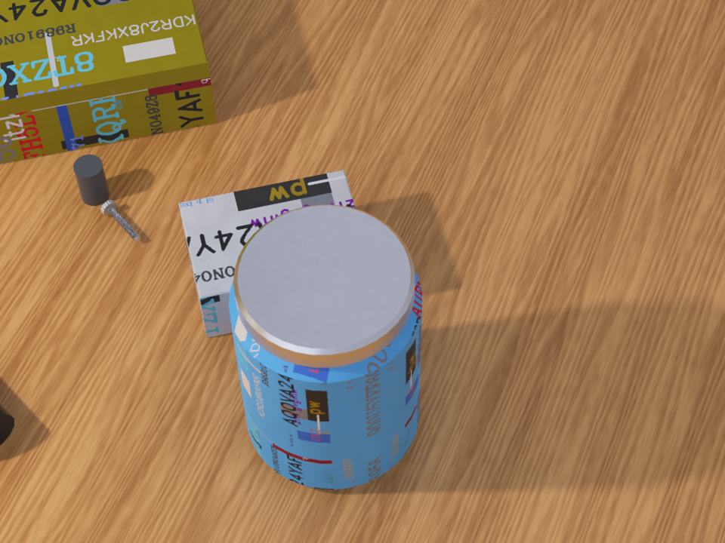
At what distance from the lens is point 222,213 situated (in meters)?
0.860

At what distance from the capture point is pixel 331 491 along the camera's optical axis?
0.811 meters

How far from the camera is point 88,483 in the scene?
816 mm

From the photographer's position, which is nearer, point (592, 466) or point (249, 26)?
point (592, 466)

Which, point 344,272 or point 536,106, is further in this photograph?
point 536,106

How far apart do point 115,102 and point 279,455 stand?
24.4 cm

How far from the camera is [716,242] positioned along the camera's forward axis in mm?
894

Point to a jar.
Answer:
(328,345)

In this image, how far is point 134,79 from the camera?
900 mm

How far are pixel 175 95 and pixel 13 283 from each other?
5.56 inches

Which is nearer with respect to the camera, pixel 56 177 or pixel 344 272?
pixel 344 272

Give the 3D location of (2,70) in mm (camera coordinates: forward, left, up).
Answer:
(901, 202, 113)

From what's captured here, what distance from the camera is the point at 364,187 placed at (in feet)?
3.015

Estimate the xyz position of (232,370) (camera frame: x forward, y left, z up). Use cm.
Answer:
(85.2, 6.9, -5.3)

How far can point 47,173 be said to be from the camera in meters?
0.928

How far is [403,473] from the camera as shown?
0.816m

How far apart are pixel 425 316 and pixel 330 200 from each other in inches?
3.20

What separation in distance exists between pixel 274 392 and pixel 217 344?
0.130 metres
